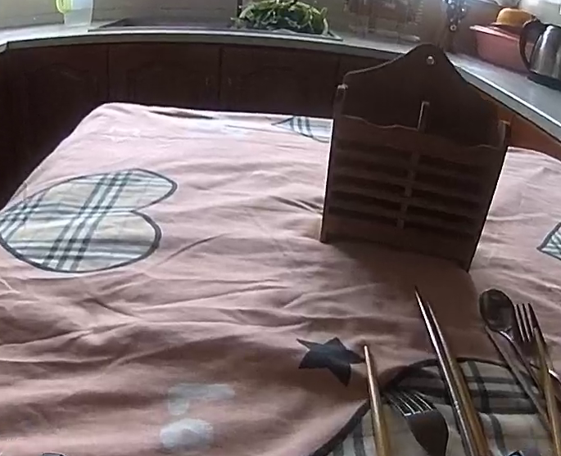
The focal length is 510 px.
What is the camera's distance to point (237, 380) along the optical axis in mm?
287

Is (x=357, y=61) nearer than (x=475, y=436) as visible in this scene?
No

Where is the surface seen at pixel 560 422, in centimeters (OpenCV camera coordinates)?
(18.2, 11.8, 27.2)

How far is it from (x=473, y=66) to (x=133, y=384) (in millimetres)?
1556

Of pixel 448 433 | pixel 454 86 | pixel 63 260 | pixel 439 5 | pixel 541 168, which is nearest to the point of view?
pixel 448 433

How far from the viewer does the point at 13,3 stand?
6.015 ft

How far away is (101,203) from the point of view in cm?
47.8

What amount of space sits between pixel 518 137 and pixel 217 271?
0.961 meters

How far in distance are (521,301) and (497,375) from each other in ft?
0.353

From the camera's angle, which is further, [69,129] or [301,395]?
[69,129]

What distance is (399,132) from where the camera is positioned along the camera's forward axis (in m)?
0.401

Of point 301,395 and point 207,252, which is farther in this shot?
point 207,252

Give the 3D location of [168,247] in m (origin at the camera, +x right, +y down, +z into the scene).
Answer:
(-0.092, 0.015, 0.410)

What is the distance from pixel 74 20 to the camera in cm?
168.5

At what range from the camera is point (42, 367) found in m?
0.278

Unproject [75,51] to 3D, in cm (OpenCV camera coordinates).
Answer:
(-63.2, -57.1, 143.3)

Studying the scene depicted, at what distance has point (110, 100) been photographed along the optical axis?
1517mm

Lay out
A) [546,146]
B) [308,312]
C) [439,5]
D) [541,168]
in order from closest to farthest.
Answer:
[308,312], [541,168], [546,146], [439,5]

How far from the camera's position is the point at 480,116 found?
43.4 centimetres

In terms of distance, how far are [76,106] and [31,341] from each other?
1.399 m

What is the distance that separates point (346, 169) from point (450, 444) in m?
0.242

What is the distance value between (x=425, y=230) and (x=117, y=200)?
29.4 centimetres

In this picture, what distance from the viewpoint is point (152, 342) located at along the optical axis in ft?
0.997
